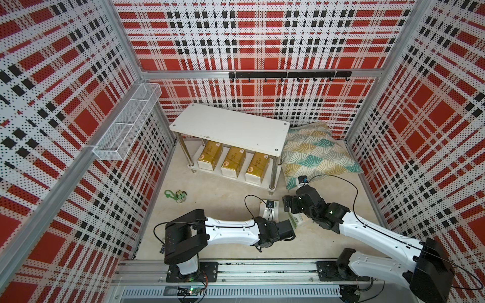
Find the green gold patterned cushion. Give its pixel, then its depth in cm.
(311, 150), 95.3 cm
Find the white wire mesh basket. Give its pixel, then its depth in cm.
(115, 145), 69.4 cm
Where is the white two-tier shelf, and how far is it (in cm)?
(246, 149), 73.9 cm
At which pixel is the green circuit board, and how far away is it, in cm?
(181, 291), 73.5 cm
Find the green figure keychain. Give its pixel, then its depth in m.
(180, 196), 0.954 m
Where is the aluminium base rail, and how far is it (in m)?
(269, 280), 0.743 m
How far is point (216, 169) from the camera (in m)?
1.00
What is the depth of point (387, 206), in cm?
93.0
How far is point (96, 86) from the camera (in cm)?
67.3
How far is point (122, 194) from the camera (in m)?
0.80
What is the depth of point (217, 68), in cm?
91.1
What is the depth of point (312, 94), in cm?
104.1
